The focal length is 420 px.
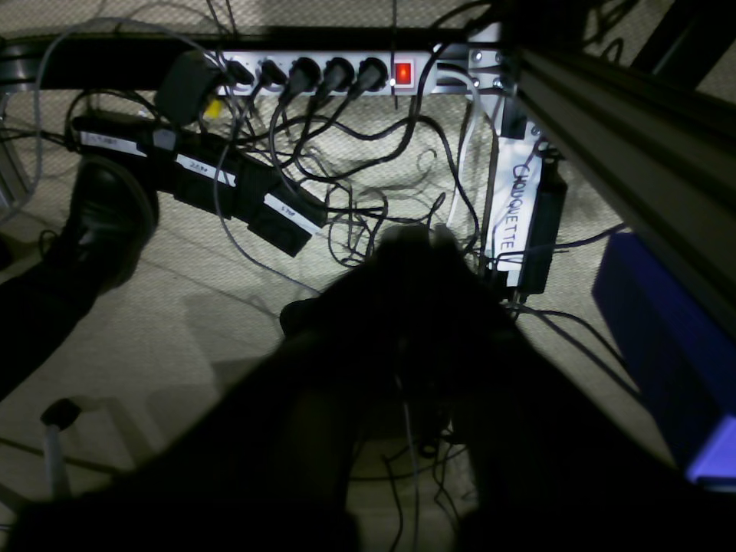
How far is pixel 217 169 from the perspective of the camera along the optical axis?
733 mm

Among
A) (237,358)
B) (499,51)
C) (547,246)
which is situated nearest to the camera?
(499,51)

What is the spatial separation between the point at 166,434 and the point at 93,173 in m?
0.85

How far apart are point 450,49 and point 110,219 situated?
24.84 inches

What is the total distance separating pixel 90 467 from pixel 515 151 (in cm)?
160.2

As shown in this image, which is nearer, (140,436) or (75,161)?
(75,161)

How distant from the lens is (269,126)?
2.261 feet

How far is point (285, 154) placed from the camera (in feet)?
2.43

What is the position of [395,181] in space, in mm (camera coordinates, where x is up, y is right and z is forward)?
(175, 52, 769)

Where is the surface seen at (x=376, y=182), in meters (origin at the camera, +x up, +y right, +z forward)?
(0.172, 0.017, 0.776)

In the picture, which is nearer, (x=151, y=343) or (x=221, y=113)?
(x=221, y=113)

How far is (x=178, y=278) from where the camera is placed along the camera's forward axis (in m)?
0.97

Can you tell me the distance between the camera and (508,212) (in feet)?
2.10

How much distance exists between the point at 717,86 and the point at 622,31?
0.737 feet

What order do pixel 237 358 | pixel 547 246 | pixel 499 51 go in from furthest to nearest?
pixel 237 358
pixel 547 246
pixel 499 51

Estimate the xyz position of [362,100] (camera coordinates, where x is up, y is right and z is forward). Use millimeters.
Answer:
(289, -7, 695)

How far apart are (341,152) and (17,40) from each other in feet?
1.64

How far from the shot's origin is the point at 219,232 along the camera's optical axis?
890mm

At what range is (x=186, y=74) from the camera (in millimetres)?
607

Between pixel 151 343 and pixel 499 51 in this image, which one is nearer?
pixel 499 51

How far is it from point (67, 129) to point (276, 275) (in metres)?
0.43

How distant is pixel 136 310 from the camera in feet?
3.40

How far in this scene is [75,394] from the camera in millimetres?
1235
